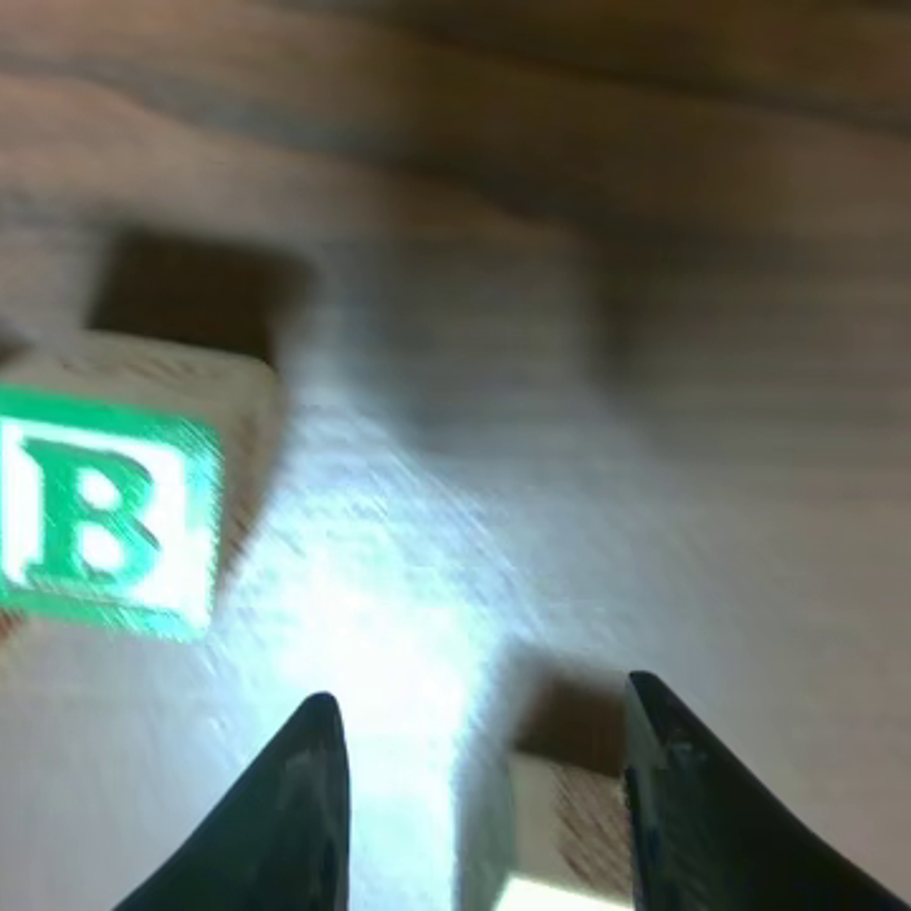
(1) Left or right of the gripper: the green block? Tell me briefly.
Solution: Left, as far as I can tell.
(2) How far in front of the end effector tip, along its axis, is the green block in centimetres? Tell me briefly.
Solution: 1.5 centimeters ahead.
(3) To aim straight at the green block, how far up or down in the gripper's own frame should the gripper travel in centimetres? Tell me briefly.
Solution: 3.4 centimeters up.
